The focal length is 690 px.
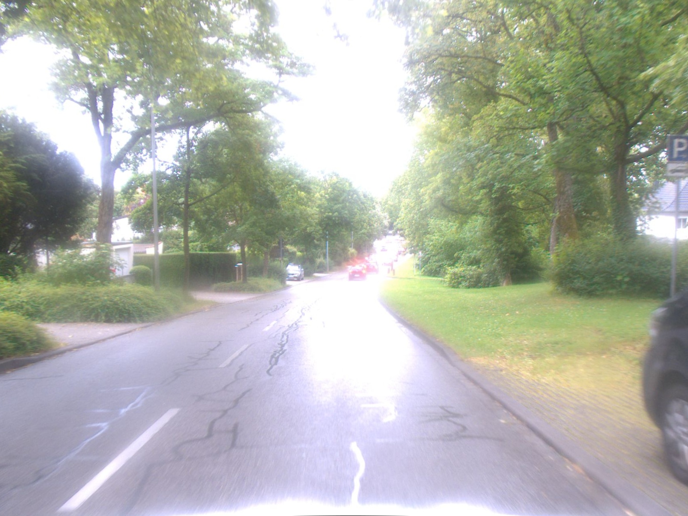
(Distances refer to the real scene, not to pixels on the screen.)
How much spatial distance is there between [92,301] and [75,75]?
21.9ft

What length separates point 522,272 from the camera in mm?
42707

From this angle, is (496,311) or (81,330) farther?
(81,330)

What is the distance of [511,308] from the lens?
16033 millimetres

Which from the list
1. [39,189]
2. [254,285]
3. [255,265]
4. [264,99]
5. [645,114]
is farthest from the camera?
[255,265]

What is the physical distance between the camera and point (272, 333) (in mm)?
15570

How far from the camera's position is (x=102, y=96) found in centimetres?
2652

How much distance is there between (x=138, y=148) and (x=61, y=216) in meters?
4.27

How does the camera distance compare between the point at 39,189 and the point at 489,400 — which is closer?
the point at 489,400

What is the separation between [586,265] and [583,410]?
32.9 feet

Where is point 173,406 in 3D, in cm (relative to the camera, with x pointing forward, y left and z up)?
(738, 180, -150)

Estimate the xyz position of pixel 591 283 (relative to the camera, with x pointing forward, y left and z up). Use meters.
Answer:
(16.34, -5.83, -0.58)

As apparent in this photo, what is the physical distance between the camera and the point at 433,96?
19.7 m

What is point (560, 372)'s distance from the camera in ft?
31.4

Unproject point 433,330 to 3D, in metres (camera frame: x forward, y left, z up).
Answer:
(14.46, -1.86, -1.43)

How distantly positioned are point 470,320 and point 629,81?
6050 mm

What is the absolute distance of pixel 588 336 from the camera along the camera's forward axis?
11431 mm

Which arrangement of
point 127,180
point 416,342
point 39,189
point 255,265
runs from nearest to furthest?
point 416,342, point 39,189, point 127,180, point 255,265

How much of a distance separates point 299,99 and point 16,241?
13952 mm

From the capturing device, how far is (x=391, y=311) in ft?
78.5

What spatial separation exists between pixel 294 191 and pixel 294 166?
1482 millimetres

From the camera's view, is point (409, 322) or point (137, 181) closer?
point (409, 322)

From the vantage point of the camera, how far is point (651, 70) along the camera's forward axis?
9994 millimetres
